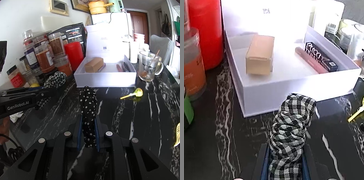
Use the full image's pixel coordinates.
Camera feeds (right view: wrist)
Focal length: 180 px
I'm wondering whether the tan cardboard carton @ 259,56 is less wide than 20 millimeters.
No.
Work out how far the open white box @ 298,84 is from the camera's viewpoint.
269 millimeters.
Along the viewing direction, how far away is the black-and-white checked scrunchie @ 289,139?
108 millimeters.
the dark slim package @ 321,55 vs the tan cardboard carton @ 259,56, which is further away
The dark slim package.
